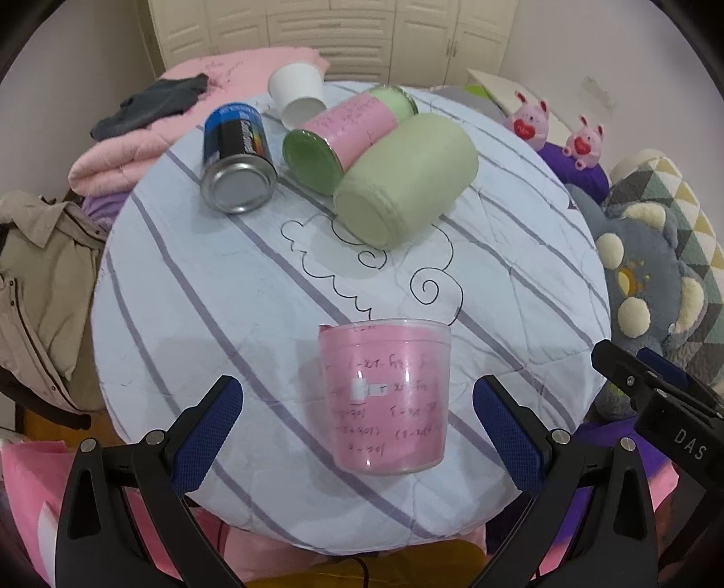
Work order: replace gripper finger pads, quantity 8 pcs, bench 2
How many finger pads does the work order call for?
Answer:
The work order calls for 8 pcs.
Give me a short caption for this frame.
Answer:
Gripper approaching a cup on a round table
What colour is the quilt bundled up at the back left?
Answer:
Light pink.
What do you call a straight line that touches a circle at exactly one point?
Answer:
A tangent.
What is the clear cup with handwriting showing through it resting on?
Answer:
It's on the striped cloth covering the round table.
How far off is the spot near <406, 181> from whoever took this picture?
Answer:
0.164 metres.
